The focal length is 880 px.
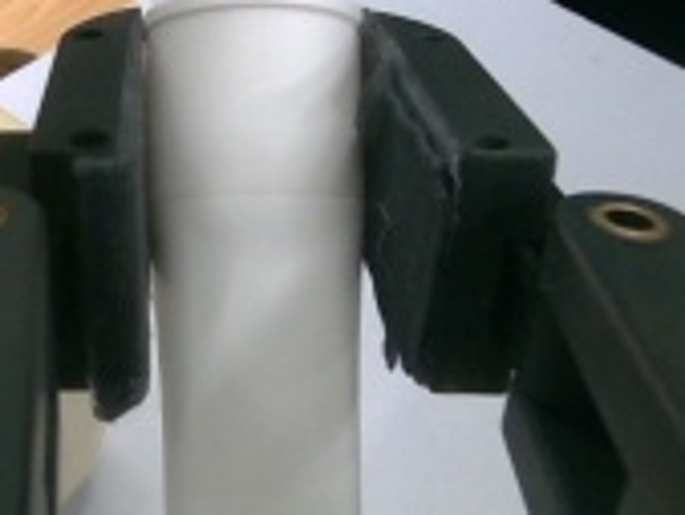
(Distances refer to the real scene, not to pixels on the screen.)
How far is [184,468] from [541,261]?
0.144 ft

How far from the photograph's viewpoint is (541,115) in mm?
428

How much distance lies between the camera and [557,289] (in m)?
0.081

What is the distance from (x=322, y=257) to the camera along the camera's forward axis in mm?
99

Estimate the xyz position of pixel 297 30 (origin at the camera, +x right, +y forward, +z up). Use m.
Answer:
(-0.005, 0.099, 0.026)

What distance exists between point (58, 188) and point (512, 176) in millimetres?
42

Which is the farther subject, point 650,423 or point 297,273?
point 297,273

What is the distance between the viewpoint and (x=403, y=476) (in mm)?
290

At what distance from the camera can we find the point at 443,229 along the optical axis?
86 mm

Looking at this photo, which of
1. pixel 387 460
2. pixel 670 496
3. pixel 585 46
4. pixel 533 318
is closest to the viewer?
pixel 670 496

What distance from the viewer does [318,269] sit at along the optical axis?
0.099 metres

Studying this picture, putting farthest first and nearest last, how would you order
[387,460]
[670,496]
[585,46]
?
[585,46], [387,460], [670,496]

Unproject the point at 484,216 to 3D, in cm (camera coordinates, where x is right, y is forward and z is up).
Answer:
(1.3, 8.5, 0.4)

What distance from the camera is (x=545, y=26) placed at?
1.578 ft

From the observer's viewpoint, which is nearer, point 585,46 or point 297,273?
point 297,273

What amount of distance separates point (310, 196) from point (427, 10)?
0.389 m

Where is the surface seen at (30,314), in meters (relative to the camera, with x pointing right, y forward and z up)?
(-0.024, 0.065, -0.004)

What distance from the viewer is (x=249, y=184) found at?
0.097 m

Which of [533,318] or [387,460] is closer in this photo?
[533,318]

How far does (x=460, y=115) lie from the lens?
8.8cm

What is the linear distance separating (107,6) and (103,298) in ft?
1.276

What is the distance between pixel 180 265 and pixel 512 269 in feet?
0.116
